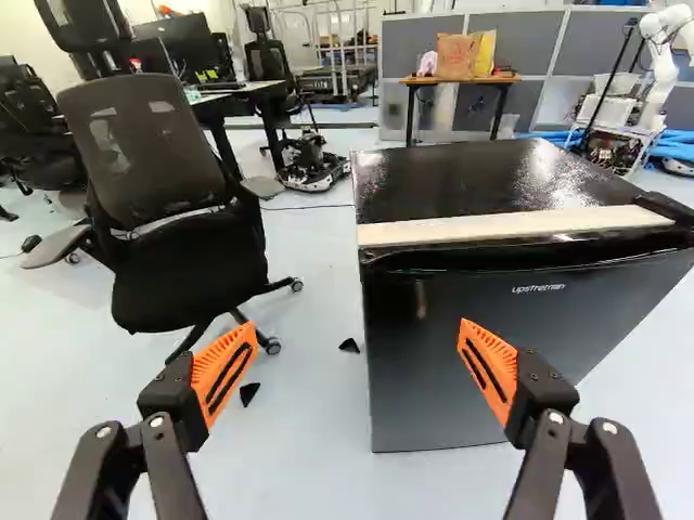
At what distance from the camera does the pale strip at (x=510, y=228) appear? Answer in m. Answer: It's roughly 0.324 m from the lens.
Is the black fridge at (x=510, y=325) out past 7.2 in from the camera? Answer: Yep
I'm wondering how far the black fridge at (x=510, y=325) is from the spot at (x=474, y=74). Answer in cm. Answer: I get 248.2 cm.
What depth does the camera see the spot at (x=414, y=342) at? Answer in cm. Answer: About 40.1 cm.
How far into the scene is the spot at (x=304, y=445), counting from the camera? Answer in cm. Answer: I'd estimate 85.9 cm.
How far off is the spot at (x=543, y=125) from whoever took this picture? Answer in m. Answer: That's 2.712 m.
